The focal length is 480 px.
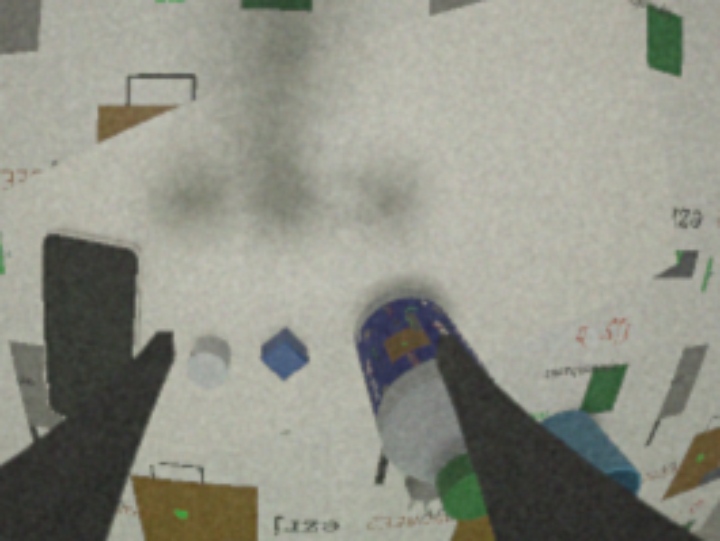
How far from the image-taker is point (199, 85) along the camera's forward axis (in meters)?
0.247

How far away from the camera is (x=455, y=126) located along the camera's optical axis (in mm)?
276

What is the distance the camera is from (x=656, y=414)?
15.63 inches

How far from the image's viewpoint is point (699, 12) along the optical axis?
0.275 m

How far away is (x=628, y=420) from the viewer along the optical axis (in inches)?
15.37

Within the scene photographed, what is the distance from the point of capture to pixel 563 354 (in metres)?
0.348

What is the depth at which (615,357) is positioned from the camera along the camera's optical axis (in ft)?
1.180

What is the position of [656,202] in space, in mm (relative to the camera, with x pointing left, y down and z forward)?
(-231, -46, 317)

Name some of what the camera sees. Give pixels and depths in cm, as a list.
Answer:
- block (283, 354): 28.5 cm
- cylinder (210, 362): 27.8 cm
- phone (88, 313): 27.3 cm
- bottle (417, 395): 20.5 cm

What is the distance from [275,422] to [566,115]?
0.291 metres

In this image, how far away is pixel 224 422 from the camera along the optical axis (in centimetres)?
32.2

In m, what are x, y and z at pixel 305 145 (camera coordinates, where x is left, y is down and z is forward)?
(0.031, -0.072, 0.267)
